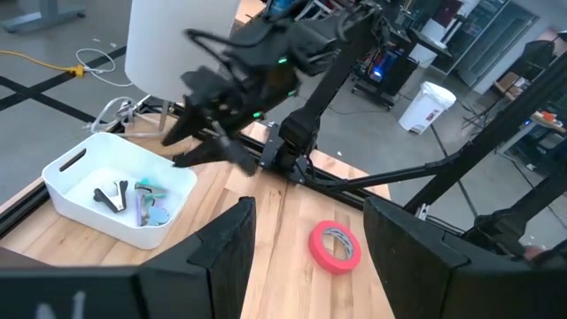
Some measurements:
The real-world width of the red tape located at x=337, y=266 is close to 11.5cm.
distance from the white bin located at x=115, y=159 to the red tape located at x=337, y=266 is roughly 47.7cm
